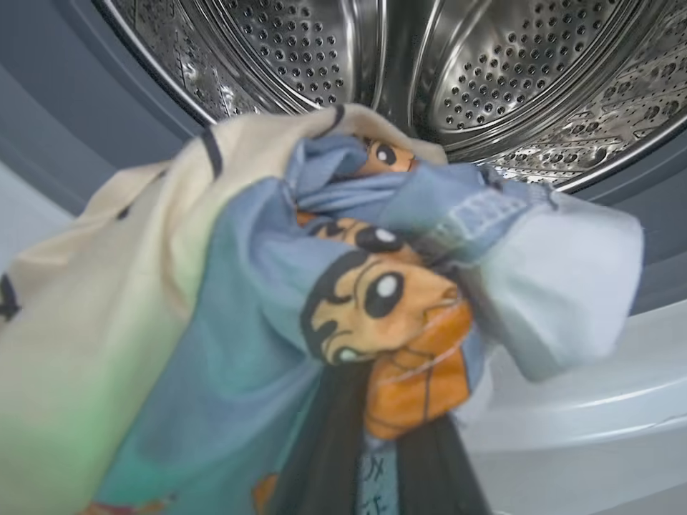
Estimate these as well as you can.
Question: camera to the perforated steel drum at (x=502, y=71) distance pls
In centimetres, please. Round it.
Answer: The depth is 38 cm.

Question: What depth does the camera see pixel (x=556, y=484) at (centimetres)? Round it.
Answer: Close to 23 cm.

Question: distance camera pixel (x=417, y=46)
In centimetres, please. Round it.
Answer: About 37 cm.

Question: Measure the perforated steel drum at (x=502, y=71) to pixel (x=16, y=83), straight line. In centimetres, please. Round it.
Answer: I'd say 42 cm.

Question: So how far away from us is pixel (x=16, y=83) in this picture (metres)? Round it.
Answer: Pixel (x=16, y=83) sits about 0.10 m away.

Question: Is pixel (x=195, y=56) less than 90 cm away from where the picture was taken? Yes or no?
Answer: Yes.

